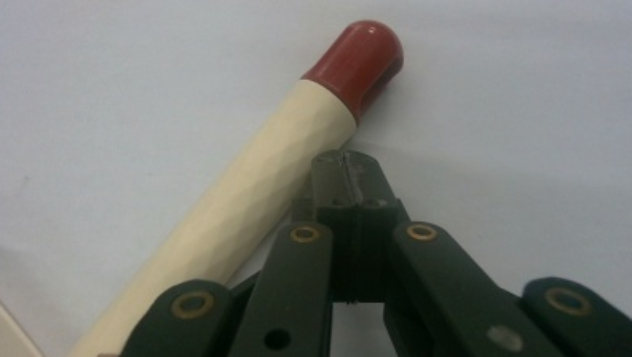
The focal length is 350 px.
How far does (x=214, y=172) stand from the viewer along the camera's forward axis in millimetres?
122

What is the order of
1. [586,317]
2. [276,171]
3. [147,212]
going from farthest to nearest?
[147,212] > [276,171] > [586,317]

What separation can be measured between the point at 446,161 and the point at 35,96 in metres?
0.164

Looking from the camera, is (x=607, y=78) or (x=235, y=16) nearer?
(x=607, y=78)

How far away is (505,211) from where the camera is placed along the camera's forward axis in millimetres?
105

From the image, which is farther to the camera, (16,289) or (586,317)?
(16,289)

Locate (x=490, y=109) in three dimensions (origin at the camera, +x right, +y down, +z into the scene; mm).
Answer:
(59, -24, 117)

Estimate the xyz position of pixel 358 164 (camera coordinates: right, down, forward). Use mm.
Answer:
(11, -4, 94)

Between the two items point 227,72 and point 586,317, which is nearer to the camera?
point 586,317

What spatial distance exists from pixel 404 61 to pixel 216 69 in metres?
0.072

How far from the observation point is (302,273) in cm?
6.0

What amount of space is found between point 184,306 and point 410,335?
4.4cm

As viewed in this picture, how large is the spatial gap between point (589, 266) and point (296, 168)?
0.088 meters

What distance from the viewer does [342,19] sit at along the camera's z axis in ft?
0.452

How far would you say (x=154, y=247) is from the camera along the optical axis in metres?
0.115

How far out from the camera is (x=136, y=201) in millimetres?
122

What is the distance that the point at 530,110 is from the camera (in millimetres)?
115

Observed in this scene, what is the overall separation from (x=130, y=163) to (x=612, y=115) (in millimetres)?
166

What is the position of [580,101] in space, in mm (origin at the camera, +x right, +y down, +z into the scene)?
(88, -26, 114)

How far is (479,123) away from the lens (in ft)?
0.381

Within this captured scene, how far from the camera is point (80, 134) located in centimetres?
13.5

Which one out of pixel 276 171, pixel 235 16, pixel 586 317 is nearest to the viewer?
pixel 586 317

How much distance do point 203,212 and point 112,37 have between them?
9.9 cm
